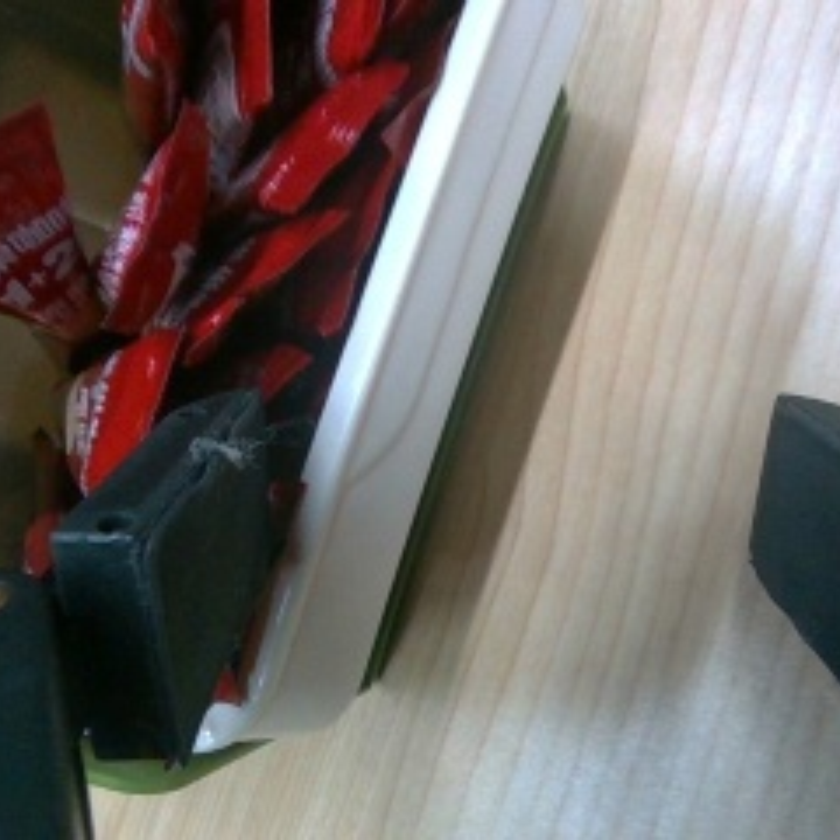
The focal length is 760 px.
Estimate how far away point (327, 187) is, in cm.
12.2
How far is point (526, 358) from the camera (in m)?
0.167
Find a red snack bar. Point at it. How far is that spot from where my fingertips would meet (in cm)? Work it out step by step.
Where the fingertips would meet: at (509, 471), depth ≈ 11.4 cm
Red snack bar: at (152, 250), depth ≈ 11.4 cm
Forward = object depth − fingertip depth = 11.4 − 11.4 = 0.0 cm
Right of the fingertips ≈ -5.3 cm
Down from the fingertips ≈ -3.3 cm
Straight-line distance = √(forward² + right² + down²) = √(0.0² + (-5.3)² + (-3.3)²) = 6.2 cm
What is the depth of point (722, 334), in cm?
13.8
